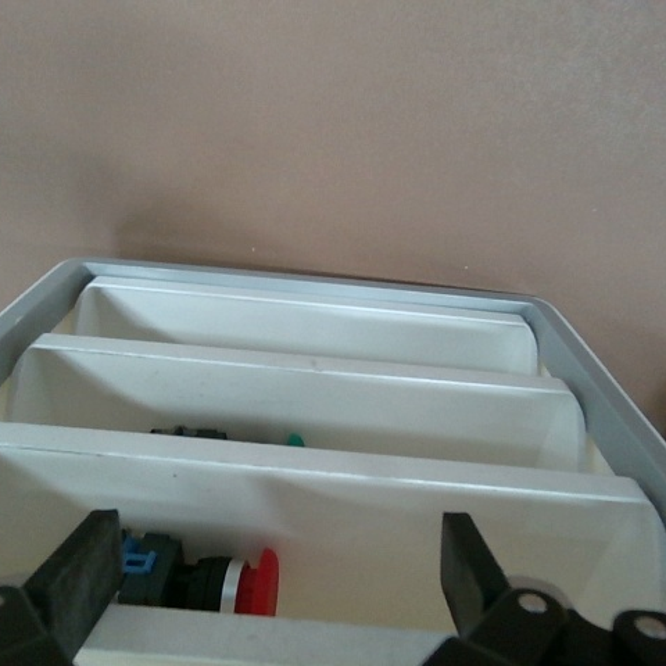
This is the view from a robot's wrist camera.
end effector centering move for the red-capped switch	left: 2.7 cm and down: 3.0 cm
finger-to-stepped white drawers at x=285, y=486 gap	2.6 cm
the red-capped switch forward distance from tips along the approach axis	3.0 cm
